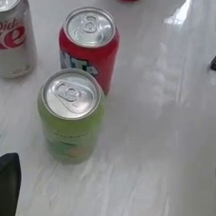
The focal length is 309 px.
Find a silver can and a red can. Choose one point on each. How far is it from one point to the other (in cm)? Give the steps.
Silver can: pixel (3, 28), depth ≈ 33.6 cm
Red can: pixel (89, 47), depth ≈ 31.1 cm
Offset in the image plane ≈ 9.8 cm
Depth offset = 33.6 - 31.1 = 2.5 cm
Distance = sqrt(offset in the image plane^2 + depth offset^2) = sqrt(9.8^2 + 2.5^2) = 10.1 cm
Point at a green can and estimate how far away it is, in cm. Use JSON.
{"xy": [72, 113], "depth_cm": 28.1}
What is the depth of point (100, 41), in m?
0.31
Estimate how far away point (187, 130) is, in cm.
41.8
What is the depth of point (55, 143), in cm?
32.6
